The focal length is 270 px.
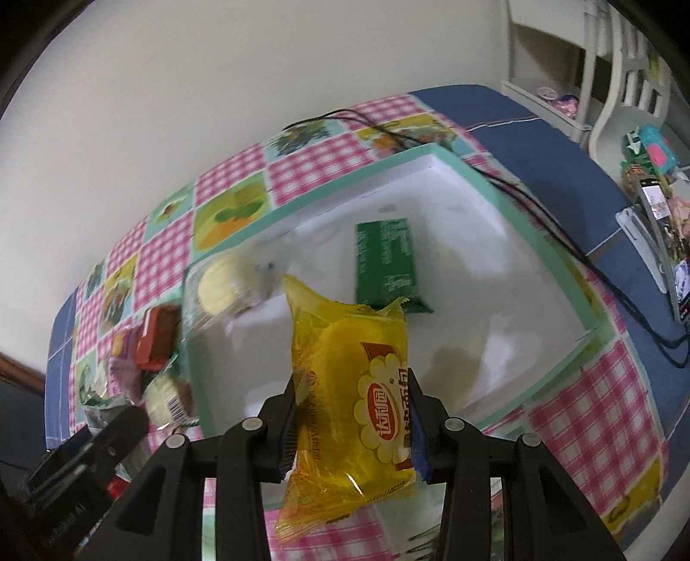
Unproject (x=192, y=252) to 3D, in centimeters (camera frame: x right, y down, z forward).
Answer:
(-19.0, -6.3, 27.8)

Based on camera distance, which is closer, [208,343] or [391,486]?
[391,486]

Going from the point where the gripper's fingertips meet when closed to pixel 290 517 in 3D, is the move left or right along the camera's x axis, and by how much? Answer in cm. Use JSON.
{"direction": "left", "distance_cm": 2.4}

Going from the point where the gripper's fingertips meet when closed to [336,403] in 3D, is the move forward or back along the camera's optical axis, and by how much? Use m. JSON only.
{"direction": "back", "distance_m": 0.042}

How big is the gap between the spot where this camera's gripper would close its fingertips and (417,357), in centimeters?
6.5

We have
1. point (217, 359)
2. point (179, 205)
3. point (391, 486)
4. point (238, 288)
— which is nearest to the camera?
point (391, 486)

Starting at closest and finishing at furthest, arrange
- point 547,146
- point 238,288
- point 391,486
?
point 391,486, point 238,288, point 547,146

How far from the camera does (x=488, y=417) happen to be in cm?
13.2

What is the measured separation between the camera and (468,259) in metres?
0.20

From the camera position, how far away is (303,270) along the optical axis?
0.744ft

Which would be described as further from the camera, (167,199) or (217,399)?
(167,199)

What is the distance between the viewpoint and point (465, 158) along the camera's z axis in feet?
0.81

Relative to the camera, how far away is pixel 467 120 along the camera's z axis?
0.28 meters

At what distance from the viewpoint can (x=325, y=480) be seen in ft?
0.26

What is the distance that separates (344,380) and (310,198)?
193 mm

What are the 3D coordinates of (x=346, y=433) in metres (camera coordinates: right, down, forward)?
(-0.001, 0.044, 0.083)

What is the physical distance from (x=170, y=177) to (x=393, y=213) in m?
0.38

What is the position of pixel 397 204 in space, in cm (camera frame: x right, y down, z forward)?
(4.5, -9.3, 23.4)

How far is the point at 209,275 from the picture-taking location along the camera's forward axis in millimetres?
199

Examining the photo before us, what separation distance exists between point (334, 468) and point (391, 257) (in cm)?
13.9

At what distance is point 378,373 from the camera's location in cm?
9.6

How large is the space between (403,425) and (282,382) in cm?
12.4

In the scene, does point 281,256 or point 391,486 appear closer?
point 391,486

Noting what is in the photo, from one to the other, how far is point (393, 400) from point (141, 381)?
29.0 centimetres

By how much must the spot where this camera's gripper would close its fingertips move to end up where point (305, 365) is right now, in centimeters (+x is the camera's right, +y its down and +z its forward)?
(-1.8, -1.3, -3.0)

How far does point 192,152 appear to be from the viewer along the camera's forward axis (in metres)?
0.32

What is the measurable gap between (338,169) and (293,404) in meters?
0.26
